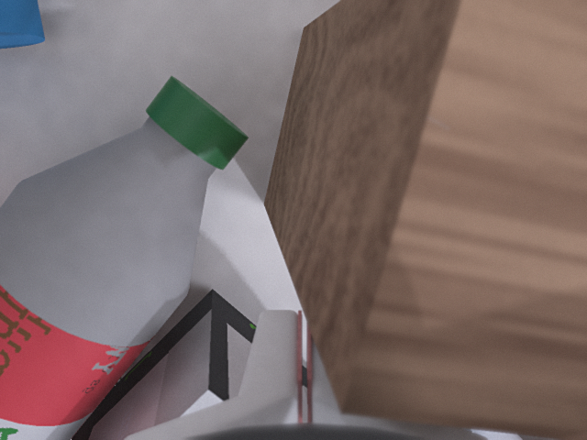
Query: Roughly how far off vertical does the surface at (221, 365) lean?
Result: approximately 0 deg
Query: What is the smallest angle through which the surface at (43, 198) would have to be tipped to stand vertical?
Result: approximately 37 deg
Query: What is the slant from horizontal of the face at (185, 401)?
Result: approximately 90 deg
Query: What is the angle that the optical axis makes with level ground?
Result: approximately 73 deg
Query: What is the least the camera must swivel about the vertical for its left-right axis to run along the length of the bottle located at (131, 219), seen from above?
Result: approximately 50 deg
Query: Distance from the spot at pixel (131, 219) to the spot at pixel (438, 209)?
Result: approximately 9.7 cm
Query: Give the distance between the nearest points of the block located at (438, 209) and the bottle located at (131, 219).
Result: approximately 1.4 cm
